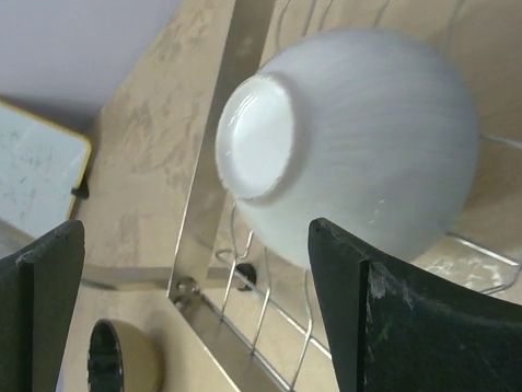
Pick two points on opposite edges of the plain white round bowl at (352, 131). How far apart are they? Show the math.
Physical size ≈ 10.5 cm
Edge pixels: (215, 156), (477, 136)
Apparent size = sqrt((477 - 215)^2 + (156 - 136)^2) = 263 px
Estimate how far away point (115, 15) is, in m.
0.542
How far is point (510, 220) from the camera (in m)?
0.194
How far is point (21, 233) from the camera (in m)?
0.258
